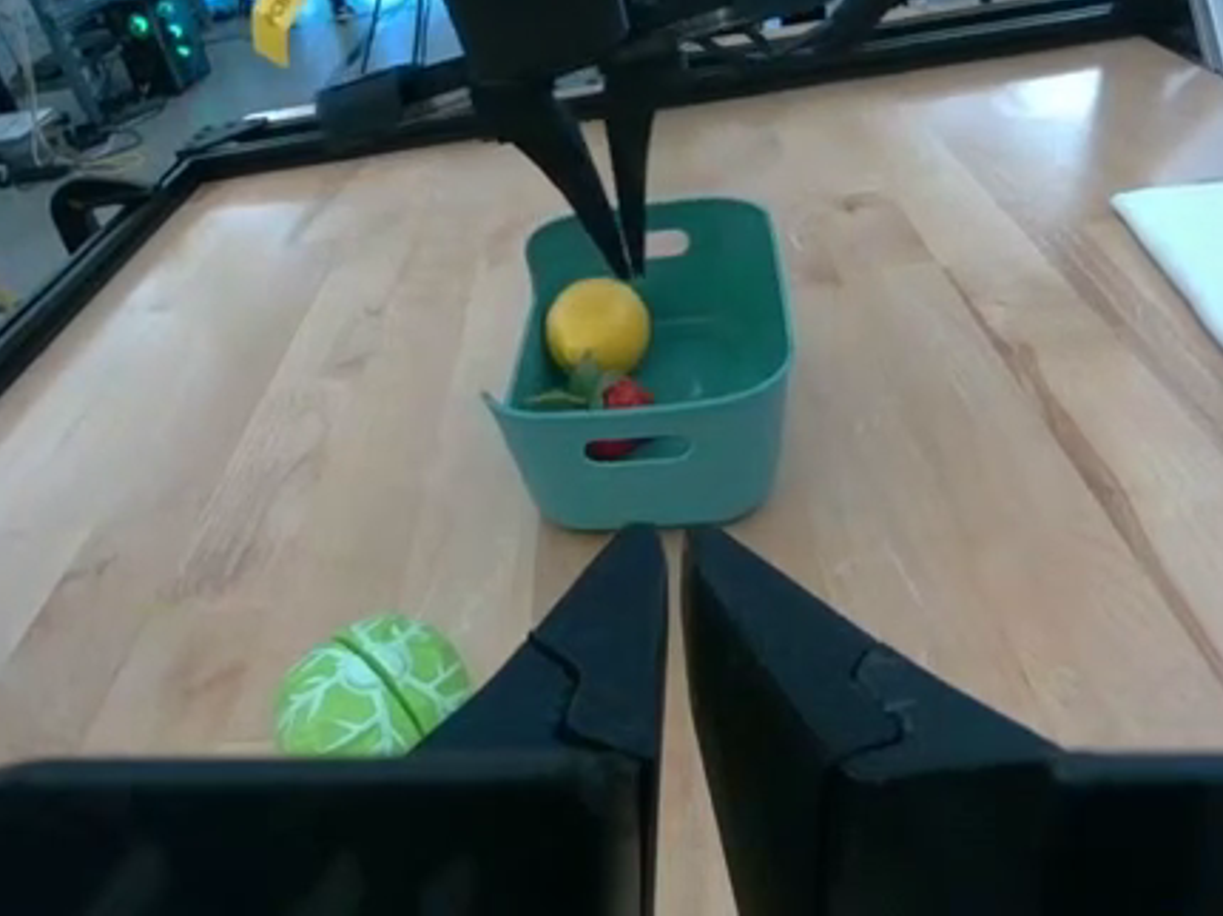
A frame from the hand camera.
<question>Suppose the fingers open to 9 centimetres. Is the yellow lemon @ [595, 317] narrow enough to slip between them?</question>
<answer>yes</answer>
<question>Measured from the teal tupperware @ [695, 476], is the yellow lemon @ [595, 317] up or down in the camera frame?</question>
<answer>up</answer>
